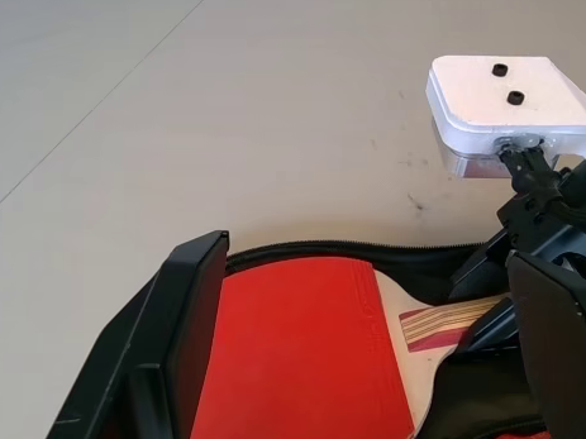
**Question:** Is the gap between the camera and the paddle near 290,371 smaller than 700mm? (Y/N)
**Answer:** Y.

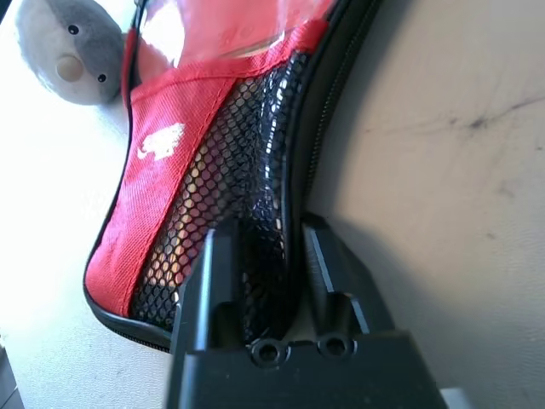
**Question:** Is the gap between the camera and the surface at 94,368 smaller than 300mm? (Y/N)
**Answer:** Y.

